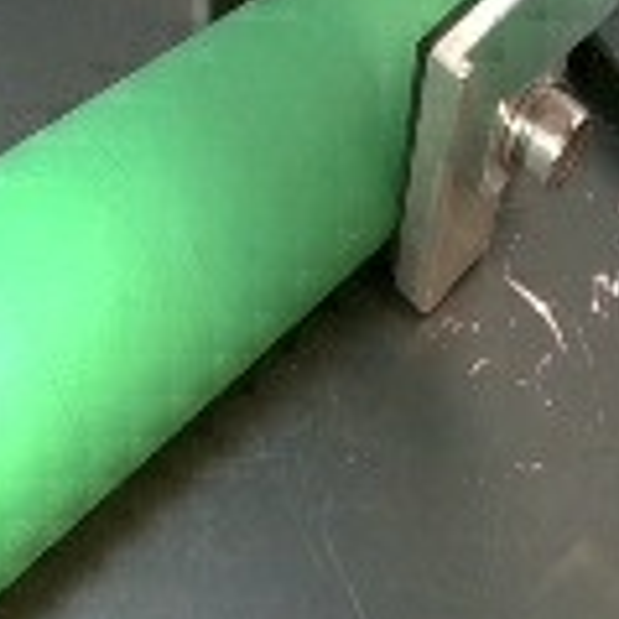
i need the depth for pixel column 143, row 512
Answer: Depth: 116 mm.
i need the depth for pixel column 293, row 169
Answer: Depth: 125 mm.
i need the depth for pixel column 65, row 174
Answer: Depth: 114 mm.
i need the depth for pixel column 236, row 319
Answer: Depth: 121 mm.
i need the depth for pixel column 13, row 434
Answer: Depth: 102 mm.
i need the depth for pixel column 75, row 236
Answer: Depth: 109 mm.
